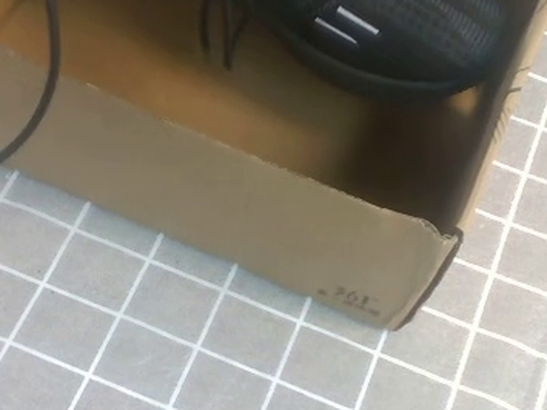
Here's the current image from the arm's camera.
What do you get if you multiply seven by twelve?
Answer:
Eighty-four
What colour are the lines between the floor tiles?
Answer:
White
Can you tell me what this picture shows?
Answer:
An open brown cardboard box sits on a grey tiled floor, with a dark object that has a mesh-like surface and some thin dark cords at the top of the view.
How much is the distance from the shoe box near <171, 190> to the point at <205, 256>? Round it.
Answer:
7 centimetres.
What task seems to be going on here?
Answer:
Possibly putting something into or taking it out of a box
